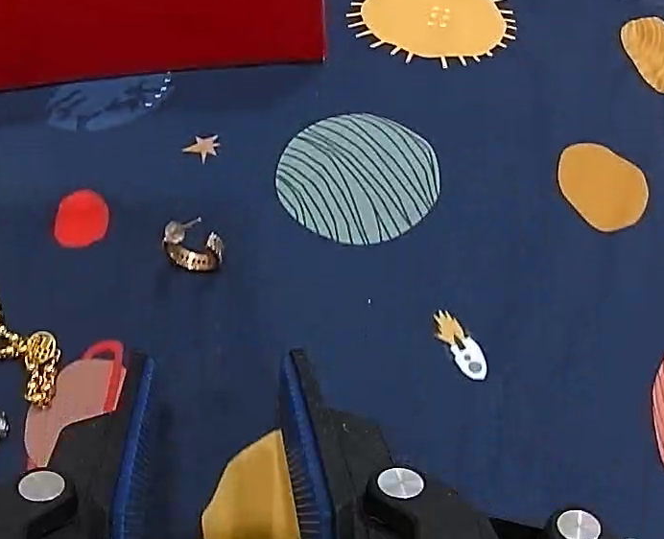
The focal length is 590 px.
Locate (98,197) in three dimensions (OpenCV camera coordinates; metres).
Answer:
(-0.076, -0.023, 0.183)

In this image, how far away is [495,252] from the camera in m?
0.17

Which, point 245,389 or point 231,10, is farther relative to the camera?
point 231,10

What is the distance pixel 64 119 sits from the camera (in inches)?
7.94

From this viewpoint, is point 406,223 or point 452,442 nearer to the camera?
point 452,442

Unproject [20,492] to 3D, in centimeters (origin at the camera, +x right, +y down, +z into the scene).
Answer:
(-4.2, 3.3, 7.1)

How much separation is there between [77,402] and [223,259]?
58mm

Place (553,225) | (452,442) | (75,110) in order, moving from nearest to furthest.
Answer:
(452,442), (553,225), (75,110)

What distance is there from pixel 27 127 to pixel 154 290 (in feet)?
0.32

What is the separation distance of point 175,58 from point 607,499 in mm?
202

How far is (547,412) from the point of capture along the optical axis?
14.3 cm

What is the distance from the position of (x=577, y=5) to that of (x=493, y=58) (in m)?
0.07

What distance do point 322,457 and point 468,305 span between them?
0.08 meters

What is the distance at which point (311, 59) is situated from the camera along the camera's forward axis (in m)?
0.21

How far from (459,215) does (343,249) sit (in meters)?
0.04

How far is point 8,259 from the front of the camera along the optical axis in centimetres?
17.1

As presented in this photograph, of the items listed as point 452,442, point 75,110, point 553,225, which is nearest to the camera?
point 452,442

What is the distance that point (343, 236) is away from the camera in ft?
0.57

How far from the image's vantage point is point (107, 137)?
0.20 meters

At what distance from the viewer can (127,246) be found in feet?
0.57

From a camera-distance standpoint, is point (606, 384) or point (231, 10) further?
point (231, 10)

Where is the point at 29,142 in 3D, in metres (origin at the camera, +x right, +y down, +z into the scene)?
(-0.112, -0.047, 0.197)

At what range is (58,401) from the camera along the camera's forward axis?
14.6cm
